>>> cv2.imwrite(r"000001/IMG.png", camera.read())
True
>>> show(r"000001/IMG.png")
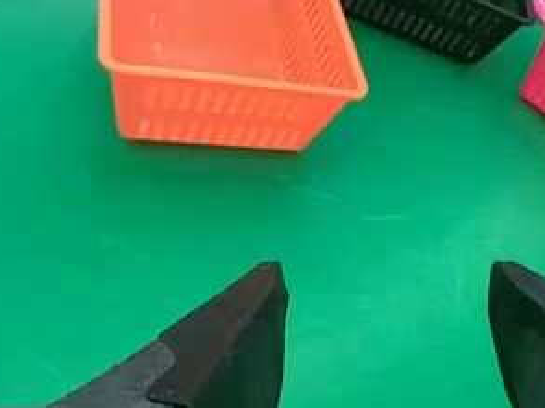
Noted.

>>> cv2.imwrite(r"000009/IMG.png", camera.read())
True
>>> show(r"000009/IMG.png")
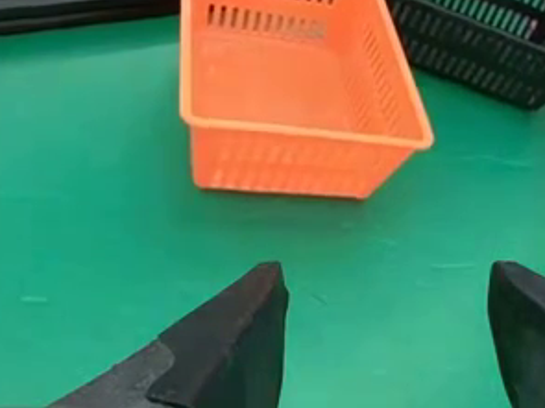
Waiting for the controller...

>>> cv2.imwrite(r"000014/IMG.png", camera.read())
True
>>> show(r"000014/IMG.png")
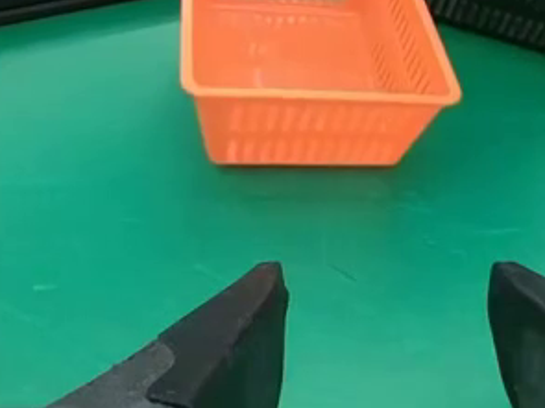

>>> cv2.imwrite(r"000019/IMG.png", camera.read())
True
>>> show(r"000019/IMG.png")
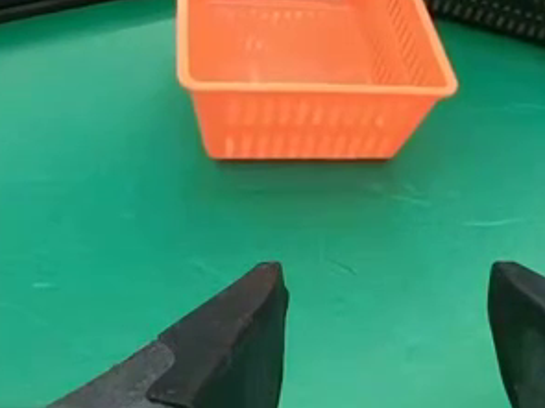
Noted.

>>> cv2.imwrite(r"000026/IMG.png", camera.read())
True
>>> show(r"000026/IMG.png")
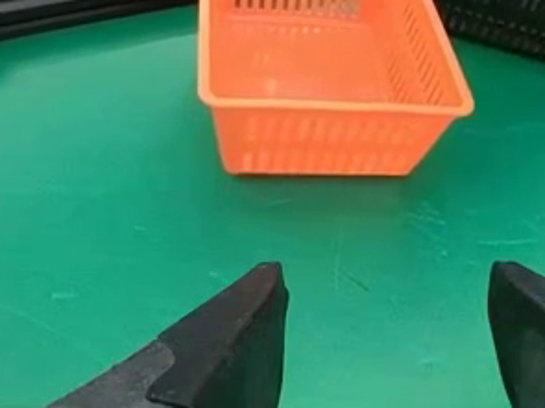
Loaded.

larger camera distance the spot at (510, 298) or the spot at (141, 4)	the spot at (141, 4)
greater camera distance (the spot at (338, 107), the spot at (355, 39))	the spot at (355, 39)
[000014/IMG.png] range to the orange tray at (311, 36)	35 cm
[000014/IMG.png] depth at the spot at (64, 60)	32 cm
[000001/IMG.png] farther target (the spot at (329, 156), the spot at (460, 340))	the spot at (329, 156)
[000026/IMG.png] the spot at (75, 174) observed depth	28 cm
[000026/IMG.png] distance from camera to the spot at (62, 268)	25 cm
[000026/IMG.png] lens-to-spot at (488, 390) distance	23 cm
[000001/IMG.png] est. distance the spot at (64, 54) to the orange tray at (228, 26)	9 cm
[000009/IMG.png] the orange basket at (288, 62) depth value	37 cm
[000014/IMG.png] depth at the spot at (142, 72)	32 cm
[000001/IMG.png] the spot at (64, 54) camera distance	31 cm
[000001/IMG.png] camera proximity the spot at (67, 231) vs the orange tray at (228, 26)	the spot at (67, 231)
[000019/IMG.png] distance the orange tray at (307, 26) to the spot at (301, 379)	21 cm
